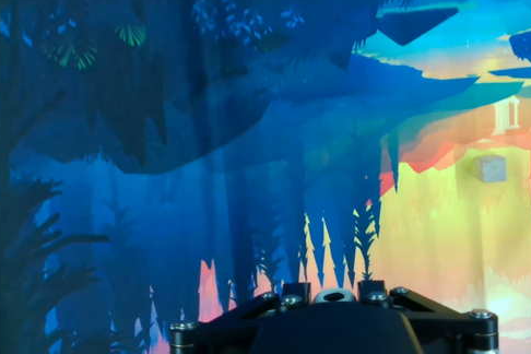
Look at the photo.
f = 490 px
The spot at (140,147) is 0 mm above the table.
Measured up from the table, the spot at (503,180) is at 21 mm.
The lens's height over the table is 474 mm.
